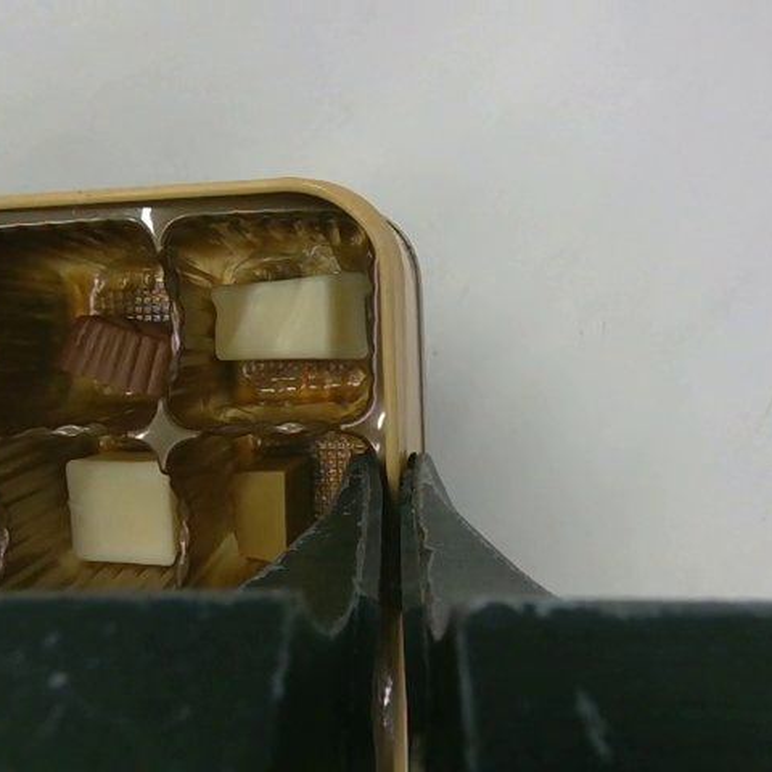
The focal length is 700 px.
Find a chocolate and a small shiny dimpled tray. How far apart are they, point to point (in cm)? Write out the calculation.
Chocolate: at (118, 349), depth ~ 17.7 cm
Small shiny dimpled tray: at (23, 365), depth ~ 17.9 cm
Gap in the image plane ~ 2.6 cm
Depth gap = 17.9 - 17.7 = 0.2 cm
Straight-line distance = sqrt(gap in the image plane**2 + depth gap**2) = sqrt(2.6**2 + 0.2**2) = 2.6 cm
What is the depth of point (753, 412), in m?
0.319
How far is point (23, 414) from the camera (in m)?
0.179
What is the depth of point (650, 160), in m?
0.340
